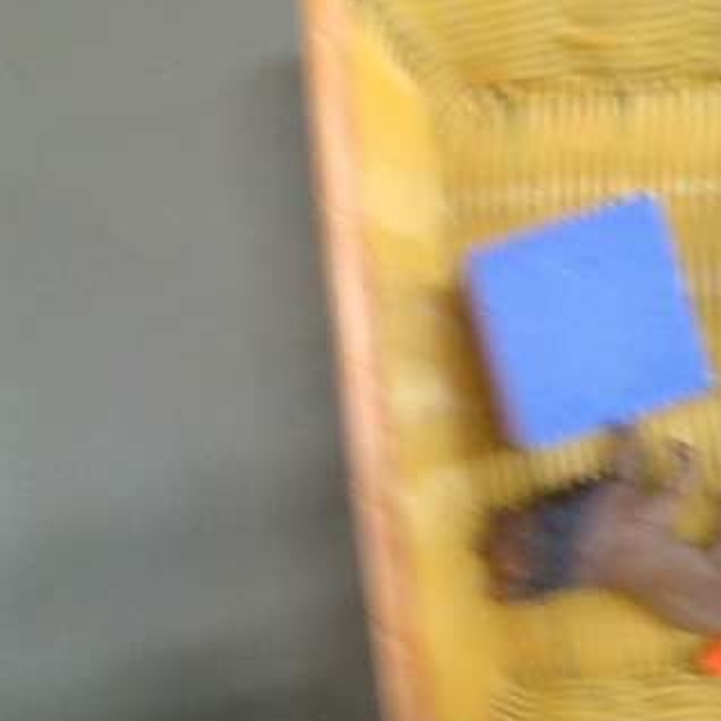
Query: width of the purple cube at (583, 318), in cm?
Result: 6.3 centimetres
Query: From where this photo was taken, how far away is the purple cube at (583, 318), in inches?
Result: 10.2 inches
